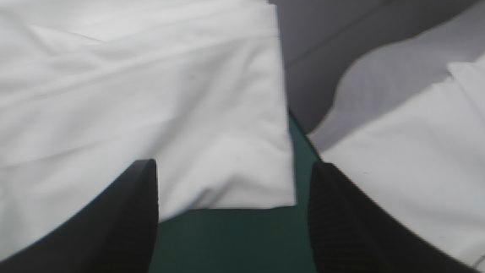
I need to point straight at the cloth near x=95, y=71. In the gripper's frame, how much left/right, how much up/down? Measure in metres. left by 0.094 metres / down by 0.023 metres
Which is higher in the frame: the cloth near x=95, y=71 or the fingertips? the cloth near x=95, y=71
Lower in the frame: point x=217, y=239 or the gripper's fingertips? point x=217, y=239
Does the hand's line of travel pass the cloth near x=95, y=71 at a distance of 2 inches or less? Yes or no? no
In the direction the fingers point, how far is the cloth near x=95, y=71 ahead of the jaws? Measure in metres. 0.171 metres
